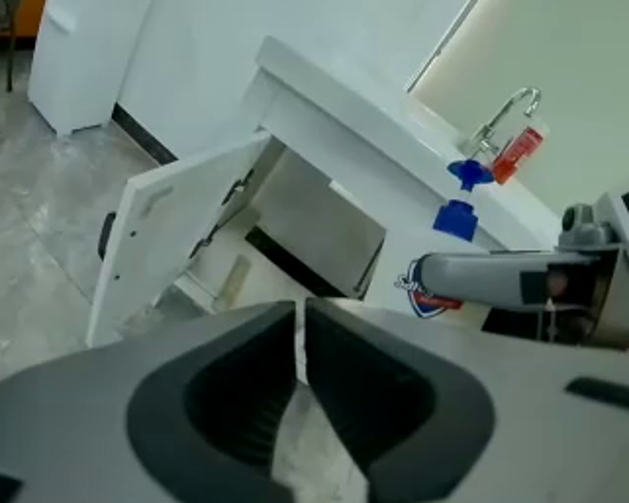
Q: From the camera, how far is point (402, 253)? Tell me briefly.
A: Point (402, 253) lies at roughly 8.0 in from the camera.
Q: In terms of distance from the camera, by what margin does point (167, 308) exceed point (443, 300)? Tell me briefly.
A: The depth gap between point (443, 300) and the farther point (167, 308) is 27.0 in.
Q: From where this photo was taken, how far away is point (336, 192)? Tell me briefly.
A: Seen from the camera, point (336, 192) lies at a depth of 40.0 in.
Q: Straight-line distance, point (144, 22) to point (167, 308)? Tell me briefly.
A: Measured in 3D, the distance from point (144, 22) to point (167, 308) is 43.3 in.
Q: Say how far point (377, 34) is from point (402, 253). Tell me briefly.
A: The vector from point (377, 34) to point (402, 253) has a length of 33.7 in.
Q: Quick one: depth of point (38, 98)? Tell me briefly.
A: From the viewpoint of this photo, point (38, 98) is 32.7 in away.
